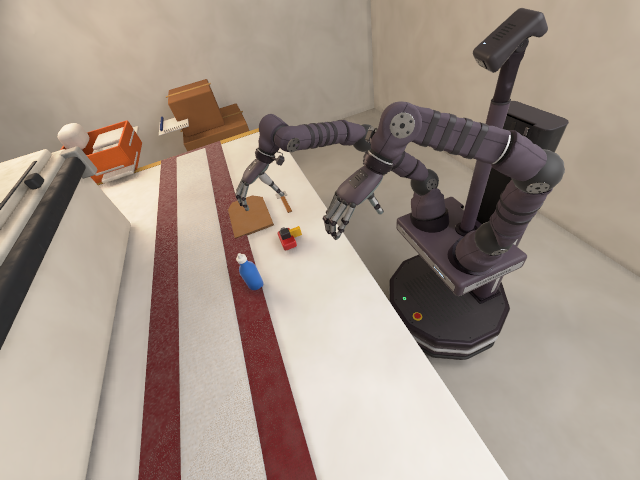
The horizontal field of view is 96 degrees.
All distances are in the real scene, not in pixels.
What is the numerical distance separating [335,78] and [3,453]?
388.9 cm

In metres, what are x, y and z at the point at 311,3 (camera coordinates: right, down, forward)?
(-0.088, -2.441, 2.959)

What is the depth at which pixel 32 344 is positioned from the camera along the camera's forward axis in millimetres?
803

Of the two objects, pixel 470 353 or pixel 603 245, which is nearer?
pixel 470 353

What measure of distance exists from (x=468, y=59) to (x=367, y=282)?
2.18 metres

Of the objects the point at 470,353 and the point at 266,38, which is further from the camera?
the point at 266,38

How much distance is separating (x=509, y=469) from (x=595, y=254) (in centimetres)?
145.3

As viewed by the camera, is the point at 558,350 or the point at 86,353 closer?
the point at 86,353

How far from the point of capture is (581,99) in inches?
64.46

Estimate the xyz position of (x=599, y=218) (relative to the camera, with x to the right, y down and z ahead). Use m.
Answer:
(1.739, -0.134, 1.783)

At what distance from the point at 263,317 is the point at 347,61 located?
135.57 inches

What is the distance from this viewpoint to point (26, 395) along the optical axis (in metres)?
0.73

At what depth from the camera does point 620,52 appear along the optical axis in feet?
4.63

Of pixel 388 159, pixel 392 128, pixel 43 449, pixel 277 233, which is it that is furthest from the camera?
pixel 277 233

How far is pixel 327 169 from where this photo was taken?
10.097 feet

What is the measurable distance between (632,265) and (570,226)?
387 millimetres

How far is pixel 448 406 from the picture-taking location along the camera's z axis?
78.1 cm

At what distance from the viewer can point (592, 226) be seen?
1.84 metres

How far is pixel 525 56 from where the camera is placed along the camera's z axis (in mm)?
1836

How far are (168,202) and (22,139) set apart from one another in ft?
7.95

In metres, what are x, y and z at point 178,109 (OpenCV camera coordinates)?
(-1.291, -1.191, 2.615)

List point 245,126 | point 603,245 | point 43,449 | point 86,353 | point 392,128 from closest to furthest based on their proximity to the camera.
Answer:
1. point 392,128
2. point 43,449
3. point 86,353
4. point 603,245
5. point 245,126

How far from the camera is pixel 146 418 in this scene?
0.89 meters
